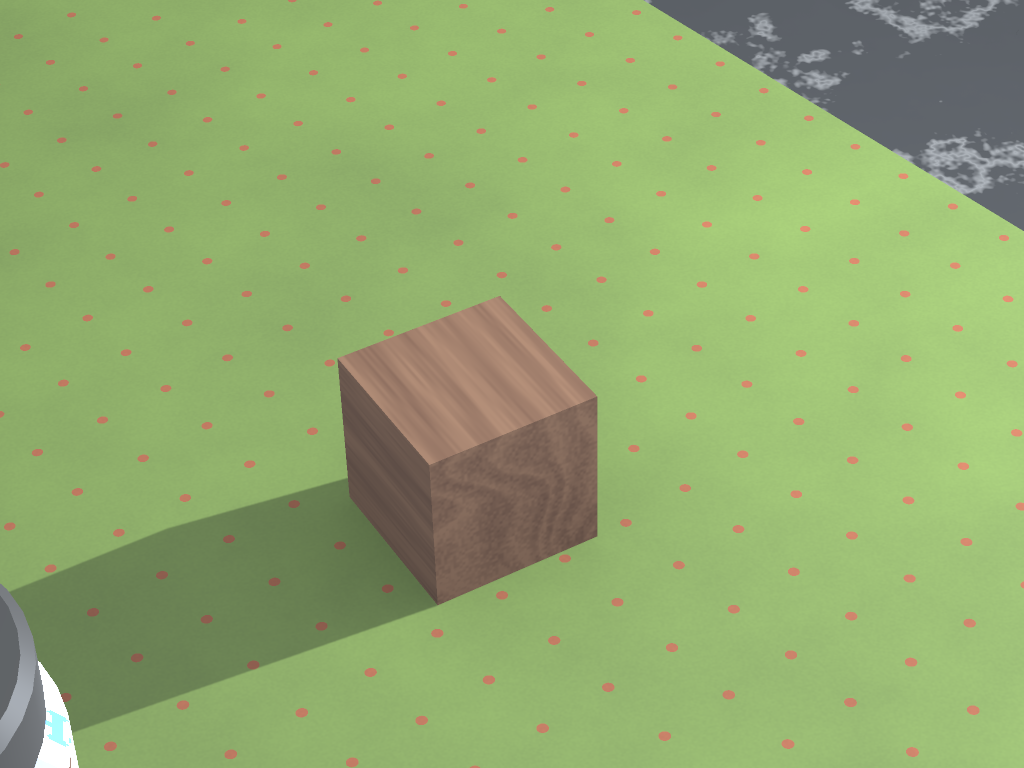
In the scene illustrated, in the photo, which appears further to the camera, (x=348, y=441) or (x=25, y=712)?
(x=348, y=441)

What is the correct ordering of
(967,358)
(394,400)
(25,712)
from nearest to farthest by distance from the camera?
(25,712) → (394,400) → (967,358)

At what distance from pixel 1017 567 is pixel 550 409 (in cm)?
10.3

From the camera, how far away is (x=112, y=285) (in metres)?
0.604

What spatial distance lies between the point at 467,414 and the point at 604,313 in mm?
93

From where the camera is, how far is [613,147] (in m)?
0.643

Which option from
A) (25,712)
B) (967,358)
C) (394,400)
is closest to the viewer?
(25,712)

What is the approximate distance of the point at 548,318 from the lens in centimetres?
59.1

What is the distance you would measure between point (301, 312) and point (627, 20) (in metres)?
0.147

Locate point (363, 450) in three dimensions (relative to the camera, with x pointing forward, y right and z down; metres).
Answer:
(0.527, -0.031, 0.014)

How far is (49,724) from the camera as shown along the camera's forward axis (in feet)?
1.277

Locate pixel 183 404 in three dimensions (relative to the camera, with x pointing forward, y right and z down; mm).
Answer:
(571, -73, 5)

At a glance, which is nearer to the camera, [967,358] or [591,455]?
[591,455]

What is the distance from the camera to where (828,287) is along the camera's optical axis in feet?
1.960

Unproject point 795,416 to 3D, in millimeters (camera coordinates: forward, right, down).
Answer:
(563, 62, 7)

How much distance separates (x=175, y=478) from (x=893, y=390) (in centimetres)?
16.0

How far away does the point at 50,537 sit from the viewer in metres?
0.539

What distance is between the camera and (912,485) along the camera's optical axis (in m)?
0.545

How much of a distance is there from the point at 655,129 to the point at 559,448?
159 millimetres

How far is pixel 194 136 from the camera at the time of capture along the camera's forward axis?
651 millimetres

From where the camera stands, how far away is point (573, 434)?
51.3cm

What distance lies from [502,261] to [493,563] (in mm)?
108

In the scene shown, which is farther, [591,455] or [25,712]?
[591,455]
